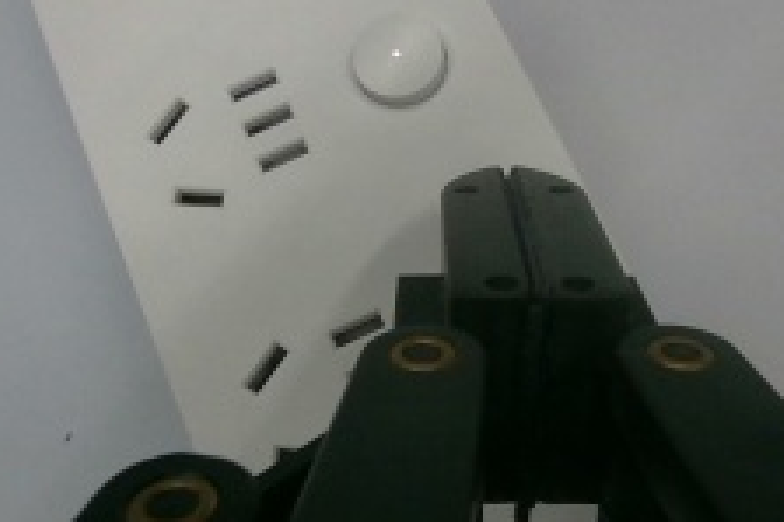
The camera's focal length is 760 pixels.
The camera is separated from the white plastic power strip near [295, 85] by 12 cm.
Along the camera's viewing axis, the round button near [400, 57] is 12 cm out.
